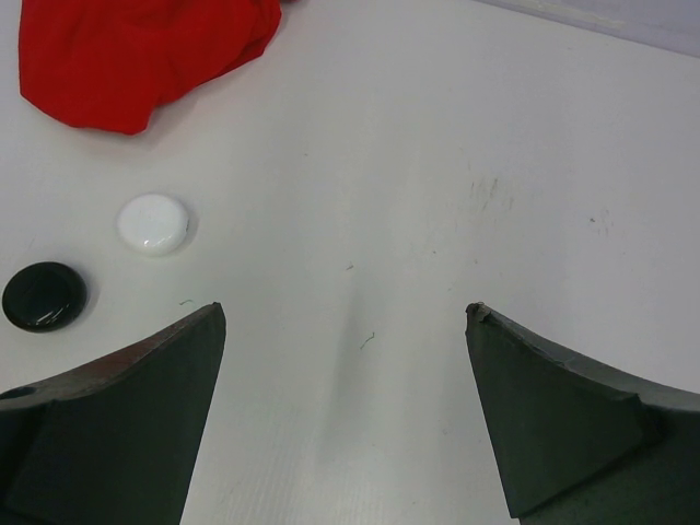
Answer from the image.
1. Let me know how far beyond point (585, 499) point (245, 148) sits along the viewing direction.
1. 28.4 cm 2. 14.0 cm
1
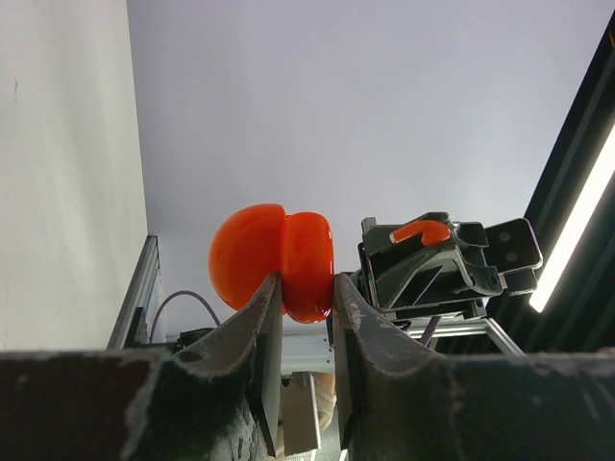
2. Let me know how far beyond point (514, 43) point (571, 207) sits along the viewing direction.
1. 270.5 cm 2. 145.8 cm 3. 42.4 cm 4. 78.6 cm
2
